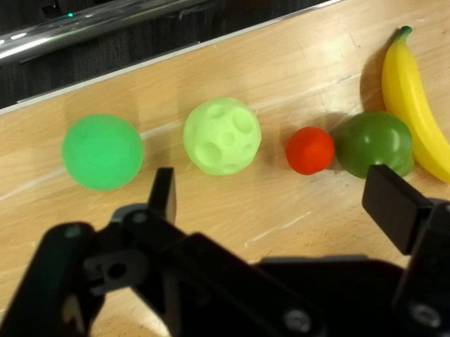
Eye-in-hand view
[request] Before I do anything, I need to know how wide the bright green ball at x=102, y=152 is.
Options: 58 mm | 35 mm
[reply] 58 mm
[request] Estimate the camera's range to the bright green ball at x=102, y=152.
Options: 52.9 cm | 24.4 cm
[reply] 24.4 cm
